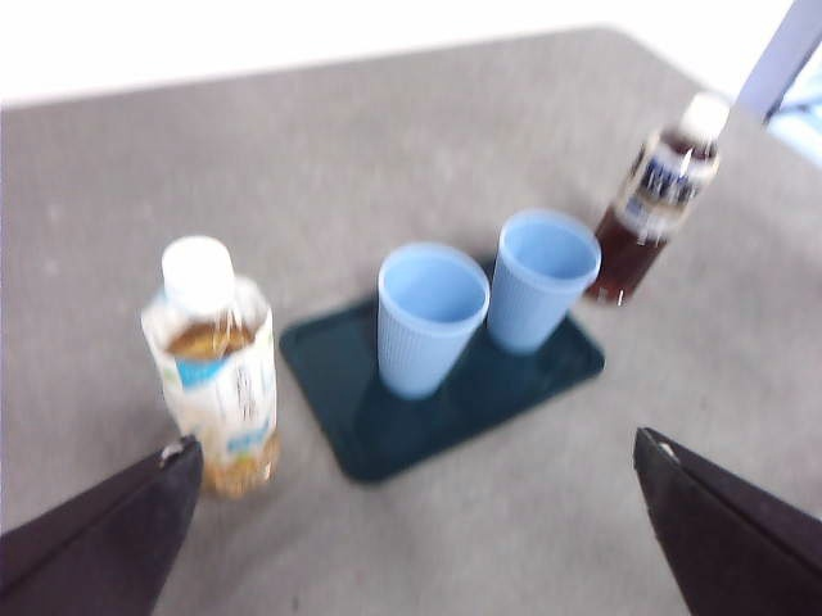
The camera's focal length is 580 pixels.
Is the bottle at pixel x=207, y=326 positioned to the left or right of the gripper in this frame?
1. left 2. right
1
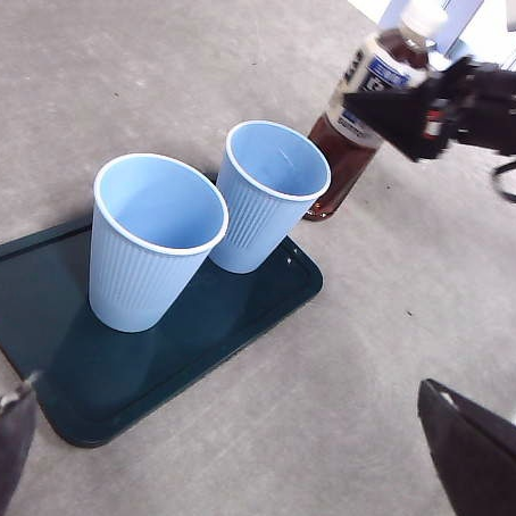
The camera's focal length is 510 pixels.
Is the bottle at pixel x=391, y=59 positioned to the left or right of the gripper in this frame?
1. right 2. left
1
